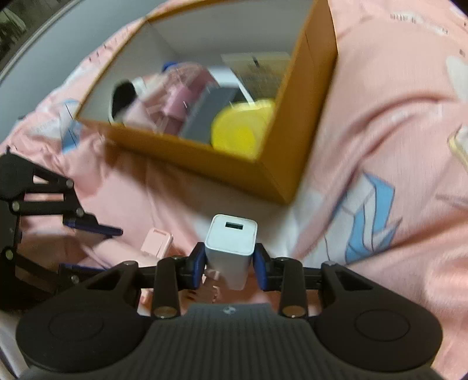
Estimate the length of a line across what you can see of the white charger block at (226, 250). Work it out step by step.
Physical size ≈ 2.6 cm
Endpoints: (205, 245), (251, 257)
Apparent size = √((251 − 205)² + (257 − 245)²) = 48 px
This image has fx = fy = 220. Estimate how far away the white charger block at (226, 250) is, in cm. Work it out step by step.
Distance from the camera = focal length × physical size ÷ apparent size = 220 × 2.6 ÷ 48 = 11.9 cm
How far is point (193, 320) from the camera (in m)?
0.052
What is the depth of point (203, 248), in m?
0.120
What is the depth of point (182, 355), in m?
0.039
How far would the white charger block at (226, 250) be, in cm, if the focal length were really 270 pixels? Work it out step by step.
Distance from the camera = focal length × physical size ÷ apparent size = 270 × 2.6 ÷ 48 = 14.6 cm
